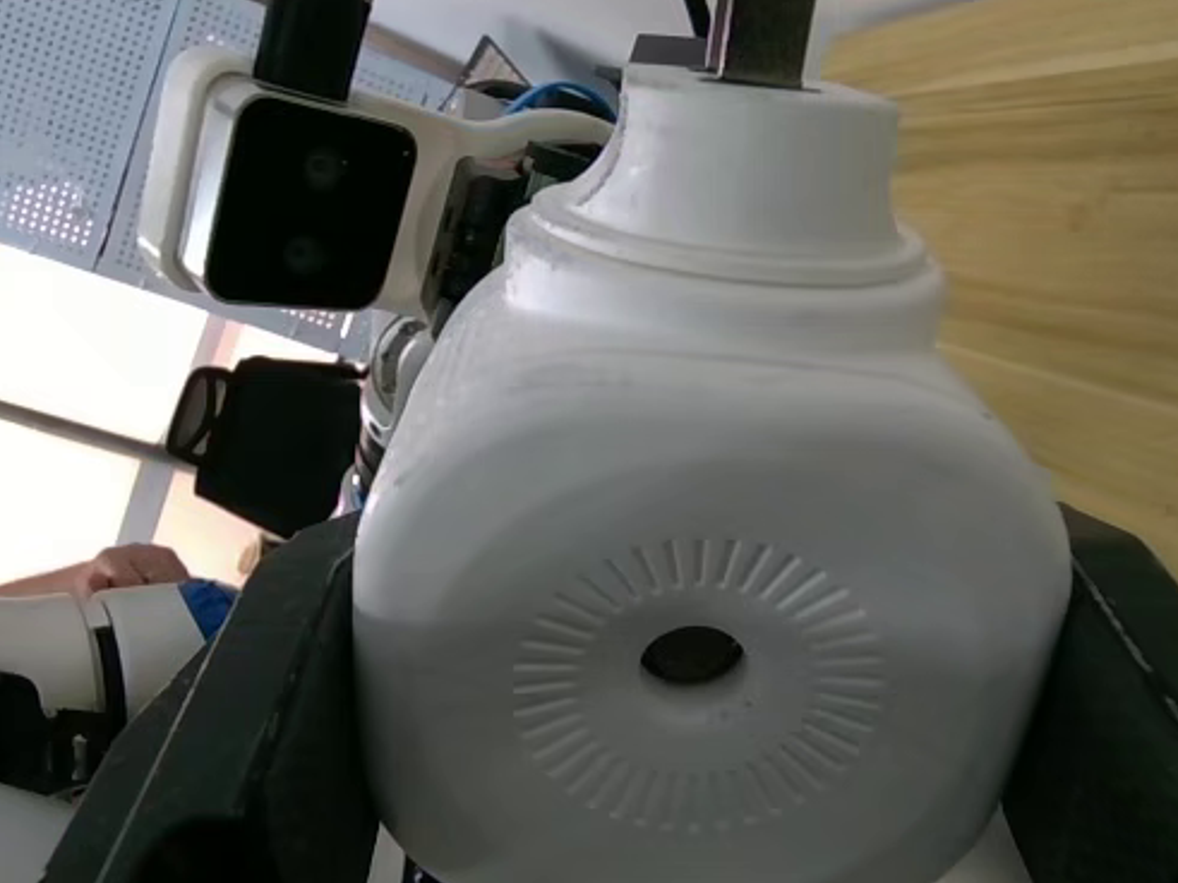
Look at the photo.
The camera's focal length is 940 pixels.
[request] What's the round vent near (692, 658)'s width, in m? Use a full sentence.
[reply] The width of the round vent near (692, 658) is 0.030 m.
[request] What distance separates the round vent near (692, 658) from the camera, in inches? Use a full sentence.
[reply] Seen from the camera, the round vent near (692, 658) lies at a depth of 3.1 in.
